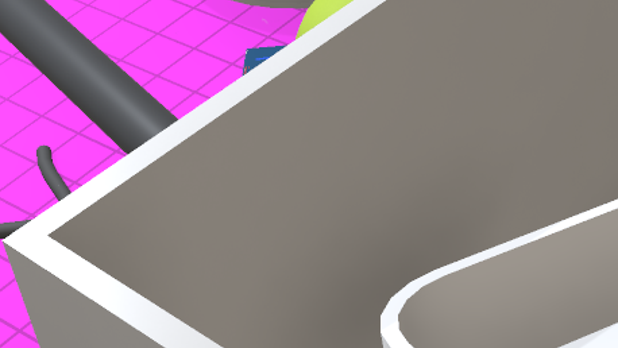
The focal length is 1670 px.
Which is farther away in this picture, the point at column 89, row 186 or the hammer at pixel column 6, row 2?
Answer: the hammer at pixel column 6, row 2
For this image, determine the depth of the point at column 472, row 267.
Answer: 0.493m
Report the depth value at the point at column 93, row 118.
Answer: 0.710m
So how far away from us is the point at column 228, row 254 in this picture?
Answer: 0.456m
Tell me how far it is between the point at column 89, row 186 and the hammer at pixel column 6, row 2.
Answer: 0.374m
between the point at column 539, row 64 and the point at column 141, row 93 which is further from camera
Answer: the point at column 141, row 93
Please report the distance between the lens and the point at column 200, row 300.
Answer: 0.454m
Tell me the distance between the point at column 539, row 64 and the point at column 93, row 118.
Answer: 0.244m
